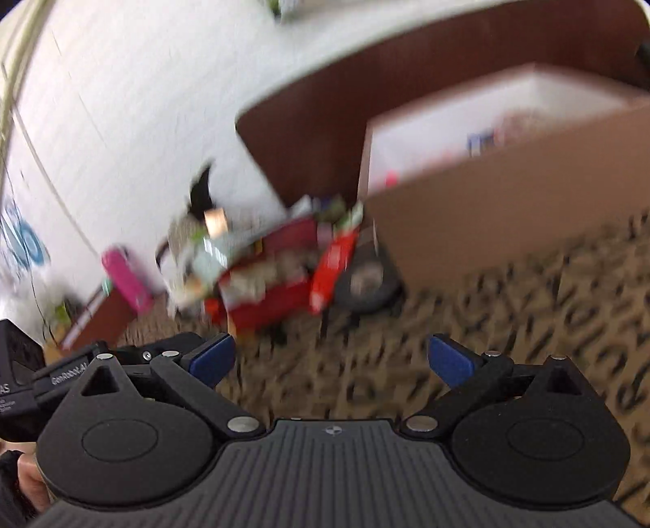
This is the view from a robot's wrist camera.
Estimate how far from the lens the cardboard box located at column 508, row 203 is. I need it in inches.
8.5 in

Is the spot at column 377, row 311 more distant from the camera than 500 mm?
No

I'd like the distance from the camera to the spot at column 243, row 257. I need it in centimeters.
41.4 cm

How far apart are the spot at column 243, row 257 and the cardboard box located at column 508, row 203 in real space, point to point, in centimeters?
33.5 cm

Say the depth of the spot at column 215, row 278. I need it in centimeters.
39.6 cm

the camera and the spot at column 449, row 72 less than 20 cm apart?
No

